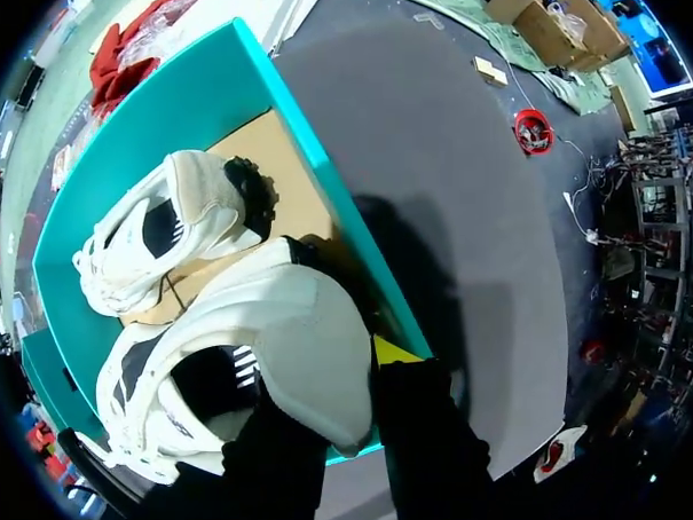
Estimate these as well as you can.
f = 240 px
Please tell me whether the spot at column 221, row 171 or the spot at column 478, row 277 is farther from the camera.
The spot at column 478, row 277
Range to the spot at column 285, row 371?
6.5 cm
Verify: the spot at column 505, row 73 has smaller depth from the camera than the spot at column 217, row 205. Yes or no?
No
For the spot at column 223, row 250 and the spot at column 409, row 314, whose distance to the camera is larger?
The spot at column 223, row 250
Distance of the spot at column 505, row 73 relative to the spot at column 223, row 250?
186.8 cm
